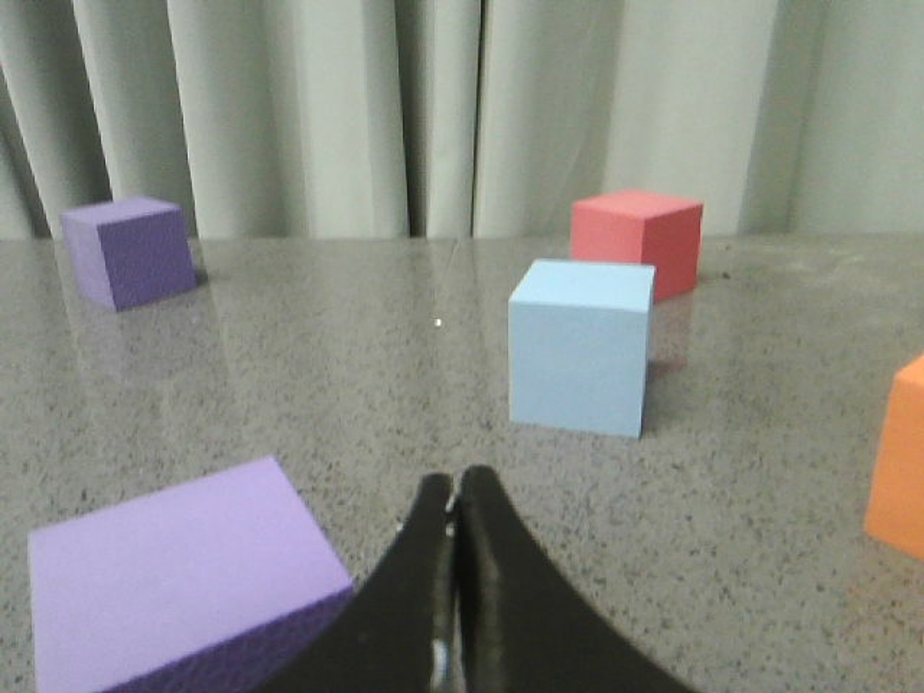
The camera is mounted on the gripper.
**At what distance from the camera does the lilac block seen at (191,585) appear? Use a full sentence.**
From where the picture was taken, the lilac block seen at (191,585) is about 155 mm away.

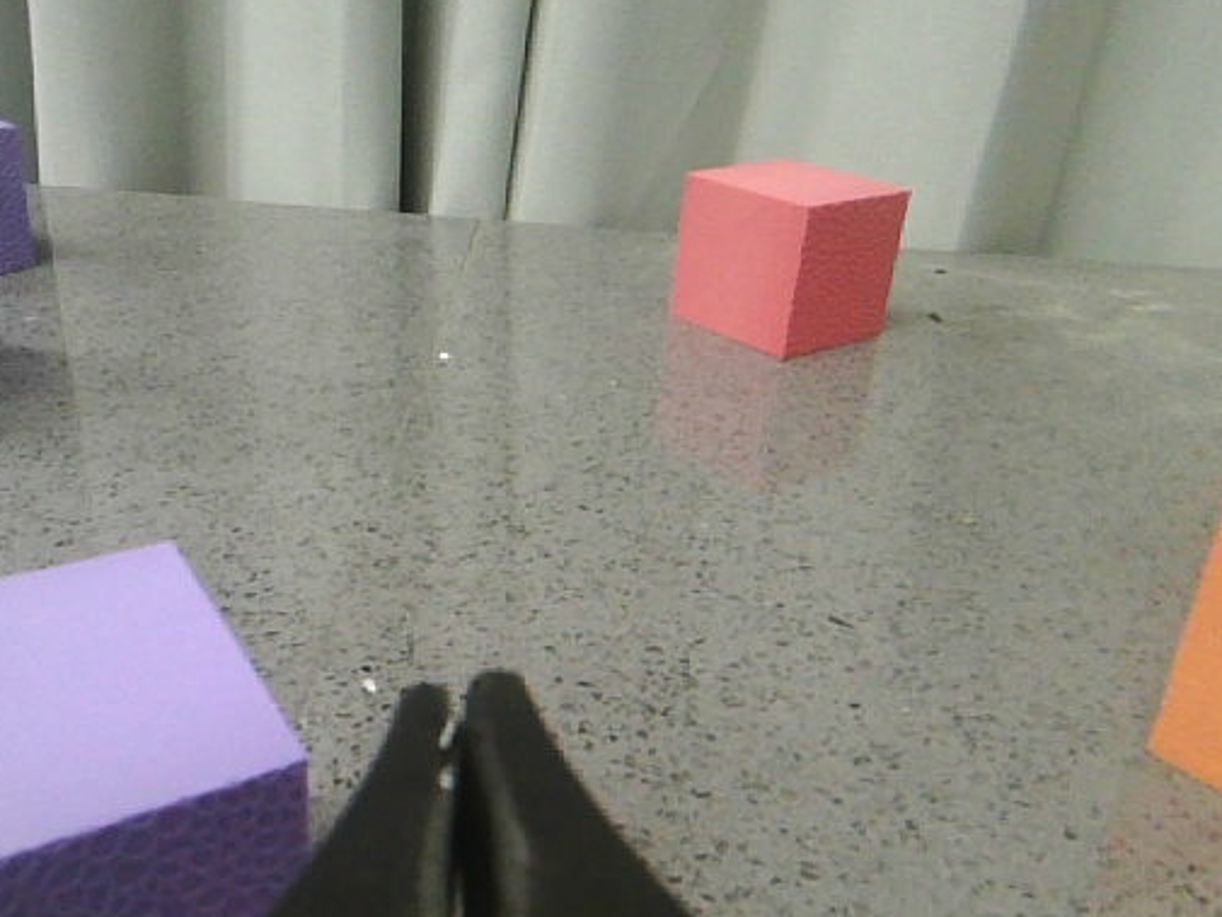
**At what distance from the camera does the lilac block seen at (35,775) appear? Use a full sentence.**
From where the picture was taken, the lilac block seen at (35,775) is about 146 mm away.

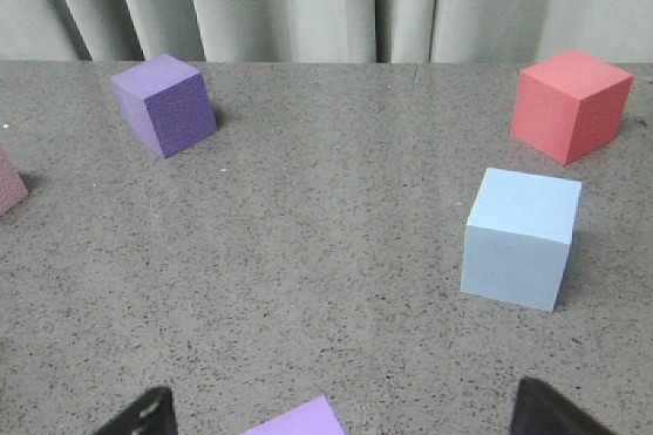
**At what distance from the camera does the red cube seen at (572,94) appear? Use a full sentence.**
From where the picture was taken, the red cube seen at (572,94) is about 440 mm away.

